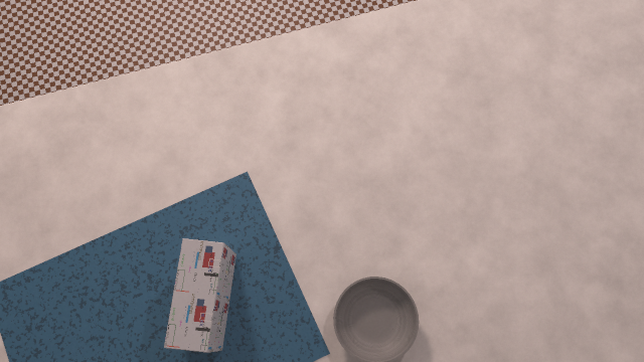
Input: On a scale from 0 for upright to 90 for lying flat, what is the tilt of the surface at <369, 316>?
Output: around 90°
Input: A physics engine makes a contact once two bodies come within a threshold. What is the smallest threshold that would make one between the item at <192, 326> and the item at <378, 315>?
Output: around 16.1 cm
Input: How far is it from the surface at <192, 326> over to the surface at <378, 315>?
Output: around 28.1 cm
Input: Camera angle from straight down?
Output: around 16°
